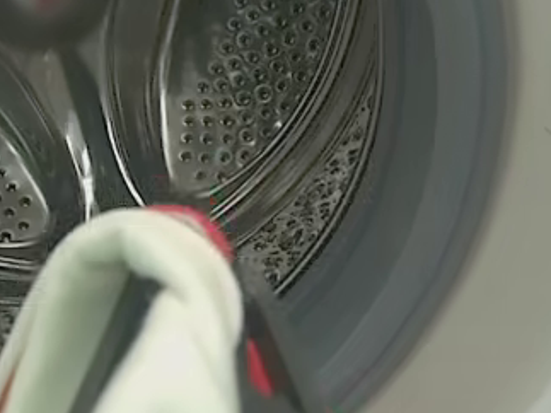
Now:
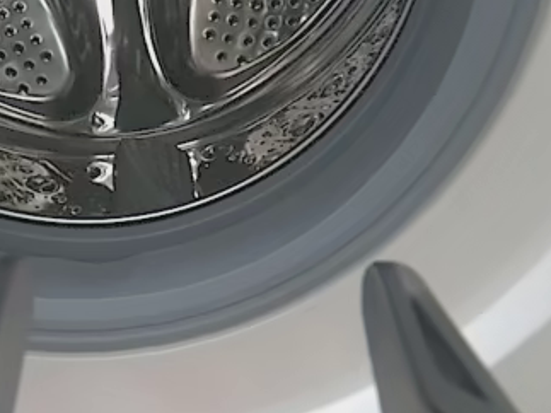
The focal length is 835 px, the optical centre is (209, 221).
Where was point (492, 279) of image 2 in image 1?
[505, 405]
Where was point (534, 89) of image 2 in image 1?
[514, 209]
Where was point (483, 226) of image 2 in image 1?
[486, 353]
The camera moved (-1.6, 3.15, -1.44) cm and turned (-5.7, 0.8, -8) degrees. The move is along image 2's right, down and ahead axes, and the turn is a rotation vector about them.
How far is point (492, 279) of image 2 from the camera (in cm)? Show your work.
In image 1: (505, 405)
Lens distortion: small
With the camera's turn undone = (505, 405) rotated by (5.7, -0.8, 8) degrees = (464, 357)
Disparity in y = 357 − 279 = 78 px
Pixels from centre = 357 − 221 = 136 px
Depth = (focal length × move down − pixels from centre × move ahead) ÷ disparity = (835 × 3.15 − 136 × (-1.44)) ÷ 78 = (2630.25 − (-195.84)) ÷ 78 = 2826.09 ÷ 78 = 36.2 cm
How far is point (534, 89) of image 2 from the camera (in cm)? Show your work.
In image 1: (514, 209)
Lens distortion: small
With the camera's turn undone = (514, 209) rotated by (5.7, -0.8, 8) degrees = (507, 168)
Disparity in y = 168 − 89 = 79 px
Pixels from centre = 168 − 221 = -53 px
Depth = (focal length × move down − pixels from centre × move ahead) ÷ disparity = (835 × 3.15 − (-53) × (-1.44)) ÷ 79 = (2630.25 − 76.32) ÷ 79 = 2553.93 ÷ 79 = 32.3 cm
